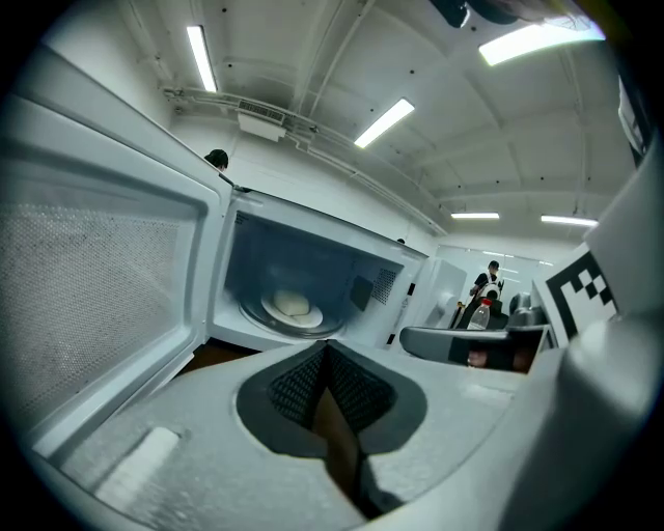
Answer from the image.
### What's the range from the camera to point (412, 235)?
~173.3in

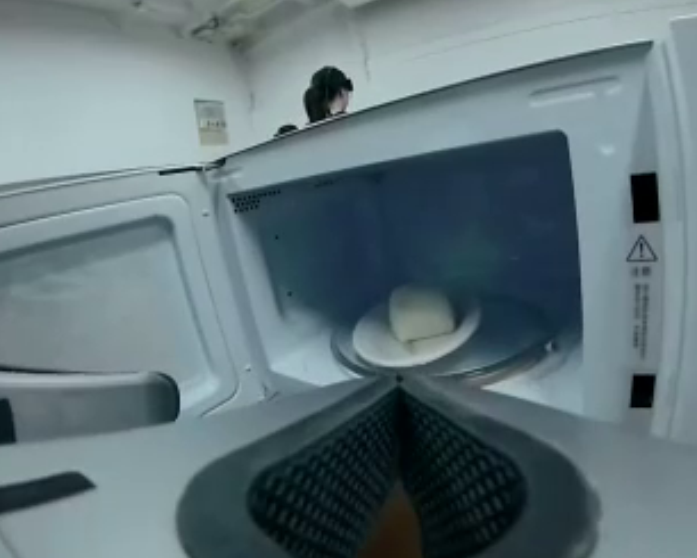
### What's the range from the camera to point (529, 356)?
~10.2in

